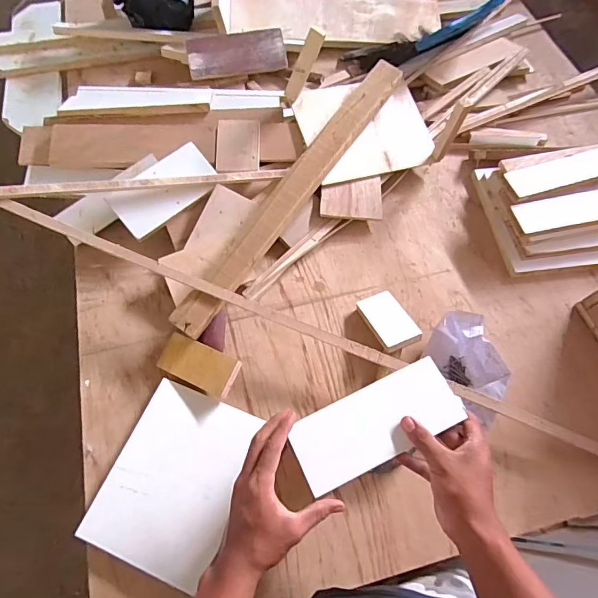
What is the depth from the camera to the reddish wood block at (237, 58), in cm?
96.8
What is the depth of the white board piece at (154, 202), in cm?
78.2
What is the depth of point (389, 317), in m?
0.711
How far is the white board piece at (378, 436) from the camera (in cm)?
51.3
